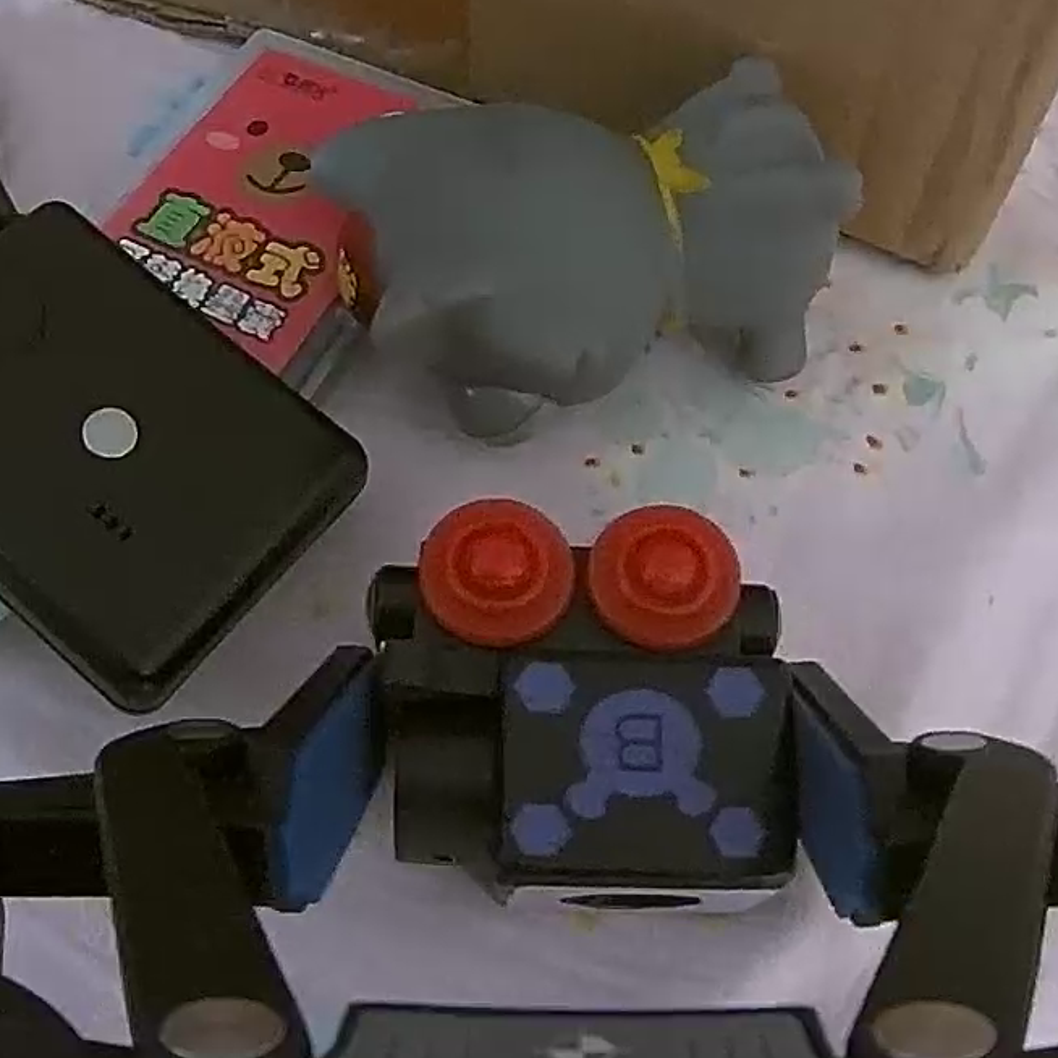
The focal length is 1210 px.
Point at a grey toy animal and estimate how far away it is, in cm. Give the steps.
Position in the image: (536, 246)
Opposite edges: (364, 296), (859, 187)
Apparent size = √((859 - 364)² + (296 - 187)²) = 507 px
Real size ≈ 7.2 cm
Depth = focal length × real size / apparent size = 1210 × 7.2 / 507 = 17.2 cm
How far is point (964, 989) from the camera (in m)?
0.060
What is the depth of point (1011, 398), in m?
0.201
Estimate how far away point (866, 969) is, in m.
0.147
